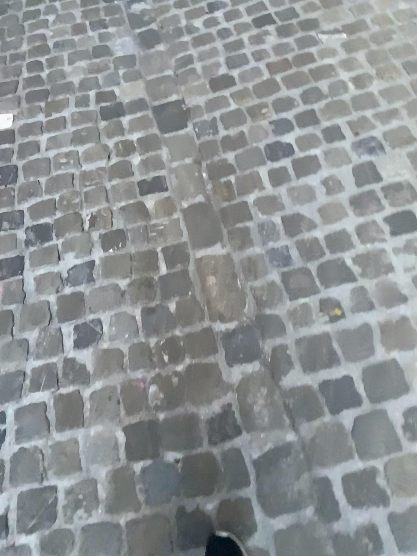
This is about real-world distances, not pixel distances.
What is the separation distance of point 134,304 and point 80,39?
4.73 ft

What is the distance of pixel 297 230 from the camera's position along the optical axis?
1.41 metres

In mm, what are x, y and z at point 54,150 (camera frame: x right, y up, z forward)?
(-582, 466, 1743)

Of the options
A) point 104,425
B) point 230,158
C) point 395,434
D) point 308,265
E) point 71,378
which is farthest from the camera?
point 230,158

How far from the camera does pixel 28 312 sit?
1.38m

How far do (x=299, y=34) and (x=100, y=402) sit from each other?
1631mm

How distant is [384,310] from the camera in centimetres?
124

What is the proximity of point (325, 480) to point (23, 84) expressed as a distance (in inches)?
74.9

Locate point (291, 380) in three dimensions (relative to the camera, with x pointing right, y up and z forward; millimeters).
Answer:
(215, -277, 1183)

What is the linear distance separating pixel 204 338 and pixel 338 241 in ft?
1.62

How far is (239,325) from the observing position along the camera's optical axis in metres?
1.29

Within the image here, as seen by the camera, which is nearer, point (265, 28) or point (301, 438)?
point (301, 438)

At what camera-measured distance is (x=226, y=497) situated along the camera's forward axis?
1.06 metres

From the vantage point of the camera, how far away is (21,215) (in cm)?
159

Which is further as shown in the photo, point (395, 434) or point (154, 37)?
point (154, 37)

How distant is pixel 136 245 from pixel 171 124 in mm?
566

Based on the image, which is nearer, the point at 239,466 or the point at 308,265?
the point at 239,466

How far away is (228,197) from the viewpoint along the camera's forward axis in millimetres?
1521

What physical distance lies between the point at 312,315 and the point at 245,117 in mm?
827

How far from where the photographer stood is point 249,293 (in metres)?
1.33

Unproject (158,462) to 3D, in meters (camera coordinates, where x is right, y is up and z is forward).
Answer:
(-0.12, -0.46, 1.12)

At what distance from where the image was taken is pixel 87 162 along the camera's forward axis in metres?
1.69

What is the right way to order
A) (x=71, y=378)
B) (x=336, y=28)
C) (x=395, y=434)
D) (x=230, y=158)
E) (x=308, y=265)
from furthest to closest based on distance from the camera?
(x=336, y=28) > (x=230, y=158) > (x=308, y=265) > (x=71, y=378) > (x=395, y=434)
